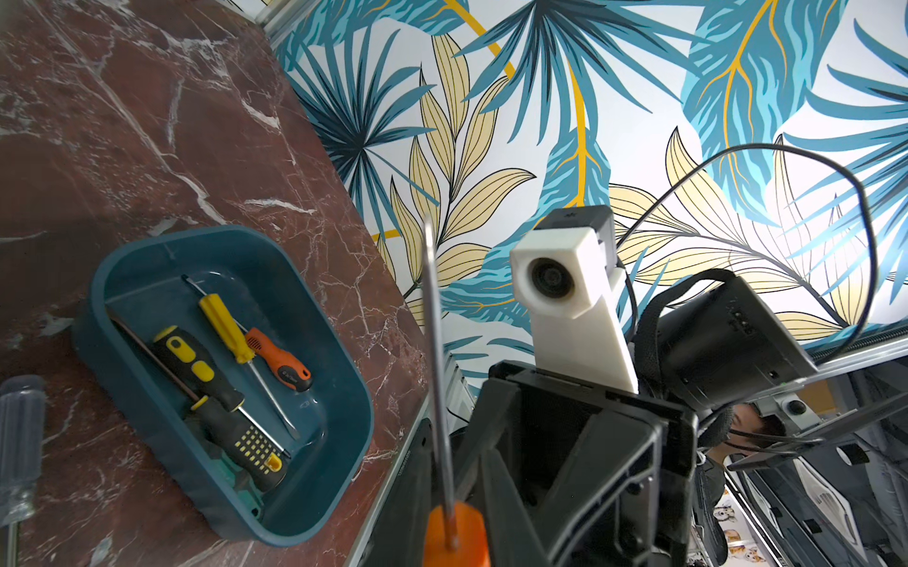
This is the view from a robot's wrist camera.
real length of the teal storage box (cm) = 24.4
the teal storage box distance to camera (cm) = 32.0
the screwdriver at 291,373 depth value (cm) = 33.5
